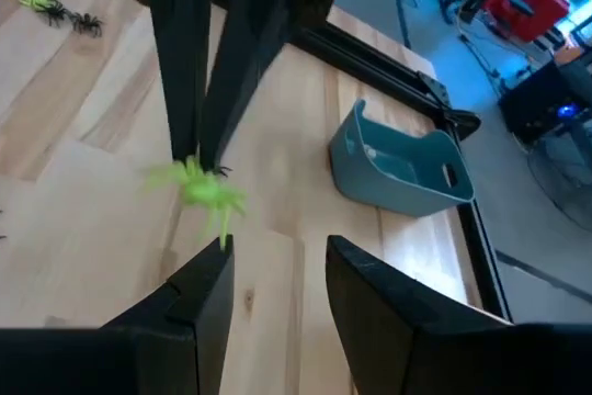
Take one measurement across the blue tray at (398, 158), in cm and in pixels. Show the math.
True size ≈ 16.2 cm
Opposite edges: (332, 140), (472, 195)
Size in pixels = sqrt((472 - 332)^2 + (195 - 140)^2) = 150 px
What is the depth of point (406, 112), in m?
0.537
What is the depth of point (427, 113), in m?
0.555
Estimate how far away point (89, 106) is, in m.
0.297
